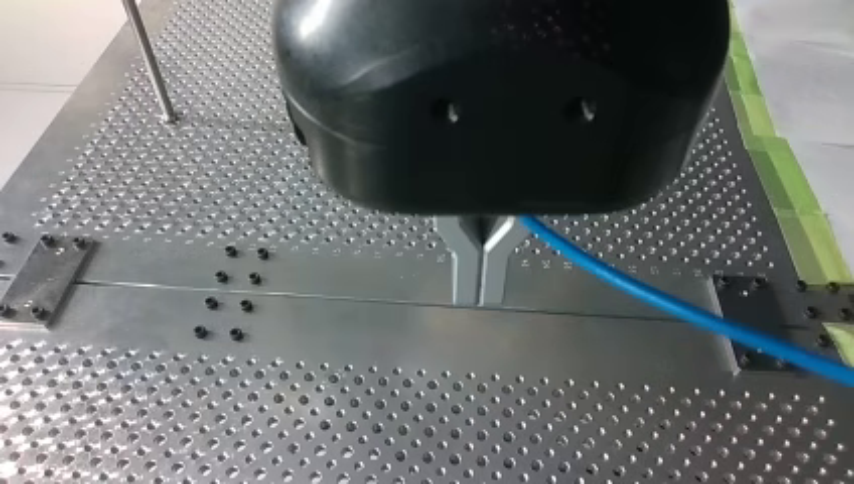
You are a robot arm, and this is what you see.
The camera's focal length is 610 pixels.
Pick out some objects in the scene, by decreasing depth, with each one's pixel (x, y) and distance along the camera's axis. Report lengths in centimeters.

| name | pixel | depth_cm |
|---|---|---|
| metal rod | [168, 109] | 69.0 |
| metal bracket plate | [39, 289] | 53.7 |

